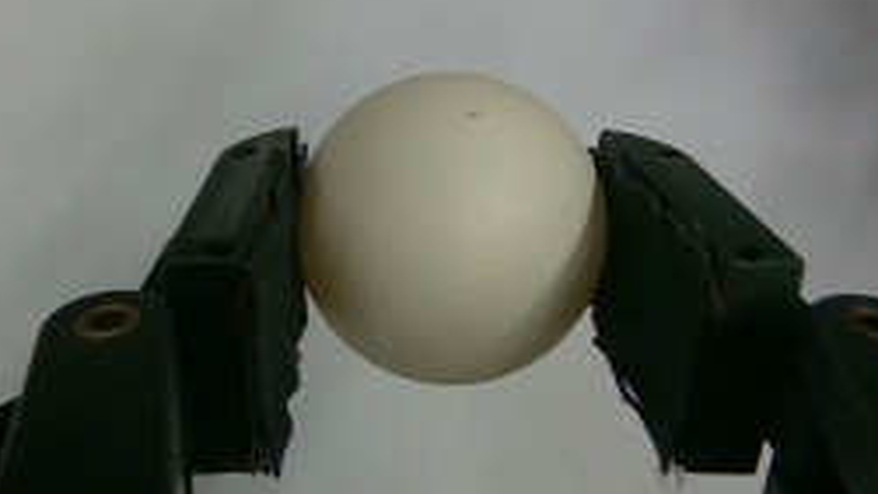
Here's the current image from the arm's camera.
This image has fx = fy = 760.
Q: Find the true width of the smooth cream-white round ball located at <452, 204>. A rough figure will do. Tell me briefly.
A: 4 cm wide.
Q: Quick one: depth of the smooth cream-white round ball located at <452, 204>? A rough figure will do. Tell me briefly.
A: The smooth cream-white round ball located at <452, 204> sits about 8 cm away.
